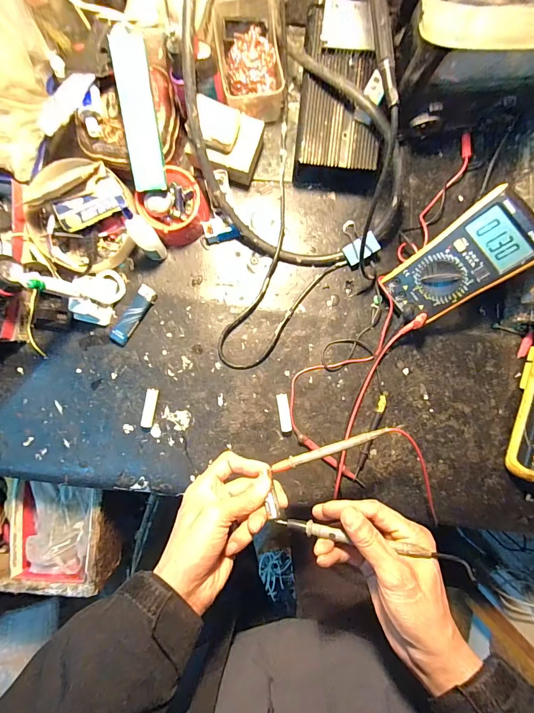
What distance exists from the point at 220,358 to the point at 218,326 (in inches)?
1.70

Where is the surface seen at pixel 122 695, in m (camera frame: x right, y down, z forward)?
(-0.104, 0.244, 0.261)

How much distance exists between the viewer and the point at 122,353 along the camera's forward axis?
1.580 feet

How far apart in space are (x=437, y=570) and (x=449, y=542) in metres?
0.79

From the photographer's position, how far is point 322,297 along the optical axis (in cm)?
49.0

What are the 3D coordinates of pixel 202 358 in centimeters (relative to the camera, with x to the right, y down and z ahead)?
(-8.6, 0.3, 48.4)

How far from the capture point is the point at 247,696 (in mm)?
349

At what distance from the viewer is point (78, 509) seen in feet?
1.90

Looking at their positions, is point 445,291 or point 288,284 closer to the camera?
point 445,291

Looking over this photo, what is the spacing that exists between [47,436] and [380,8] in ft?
1.90

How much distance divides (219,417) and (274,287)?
190 mm

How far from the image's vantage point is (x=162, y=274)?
486 mm

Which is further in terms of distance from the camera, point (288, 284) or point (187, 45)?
point (288, 284)

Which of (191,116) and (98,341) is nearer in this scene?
(191,116)

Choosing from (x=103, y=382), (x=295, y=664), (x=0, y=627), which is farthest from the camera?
(x=0, y=627)

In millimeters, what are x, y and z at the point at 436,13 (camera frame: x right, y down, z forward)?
(148, -299, 316)

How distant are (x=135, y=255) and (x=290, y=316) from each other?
0.733 feet

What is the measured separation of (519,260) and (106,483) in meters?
0.57

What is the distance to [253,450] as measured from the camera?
0.49m

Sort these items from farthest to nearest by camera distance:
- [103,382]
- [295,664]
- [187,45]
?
[103,382], [295,664], [187,45]

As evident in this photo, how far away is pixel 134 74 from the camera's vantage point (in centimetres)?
38.2

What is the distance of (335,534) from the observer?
0.34 meters

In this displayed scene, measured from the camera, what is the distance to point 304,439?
48.1 cm
